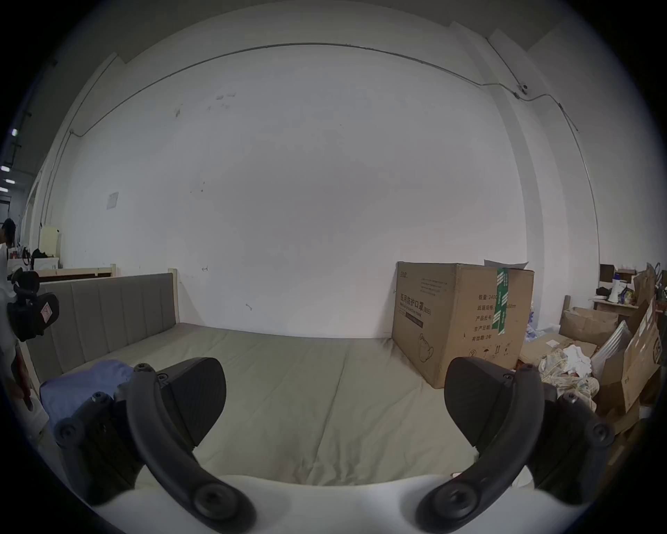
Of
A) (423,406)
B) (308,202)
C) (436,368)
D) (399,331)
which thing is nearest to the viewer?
(423,406)

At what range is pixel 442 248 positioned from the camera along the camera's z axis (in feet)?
3.98

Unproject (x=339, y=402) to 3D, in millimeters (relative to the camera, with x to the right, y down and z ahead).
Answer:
(22, 453, 560)

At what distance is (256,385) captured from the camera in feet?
1.99

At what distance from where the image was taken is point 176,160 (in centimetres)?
108.5

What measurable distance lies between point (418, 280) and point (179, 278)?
59.87 inches

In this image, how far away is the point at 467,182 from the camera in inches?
47.30

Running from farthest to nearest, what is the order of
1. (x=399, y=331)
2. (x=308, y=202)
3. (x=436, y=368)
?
1. (x=308, y=202)
2. (x=399, y=331)
3. (x=436, y=368)

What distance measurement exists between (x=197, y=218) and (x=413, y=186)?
1497 mm

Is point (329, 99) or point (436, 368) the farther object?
point (329, 99)

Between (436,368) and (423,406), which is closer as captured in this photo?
(423,406)

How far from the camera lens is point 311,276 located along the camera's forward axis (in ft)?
3.87

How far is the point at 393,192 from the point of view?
3.904 ft

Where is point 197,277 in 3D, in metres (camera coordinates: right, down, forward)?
(-0.923, 0.068, 1.133)

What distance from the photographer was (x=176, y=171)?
109.1 cm

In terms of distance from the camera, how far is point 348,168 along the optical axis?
1.18 m

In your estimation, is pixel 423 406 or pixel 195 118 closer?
pixel 423 406

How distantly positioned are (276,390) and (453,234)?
1386 mm

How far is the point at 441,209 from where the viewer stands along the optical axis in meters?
1.20

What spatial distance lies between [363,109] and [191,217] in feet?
4.85

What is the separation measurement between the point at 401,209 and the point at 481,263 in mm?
767

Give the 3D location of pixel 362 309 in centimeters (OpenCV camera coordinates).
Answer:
(18.4, 26.1, 120.0)

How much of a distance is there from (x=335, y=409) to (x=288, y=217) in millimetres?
1029
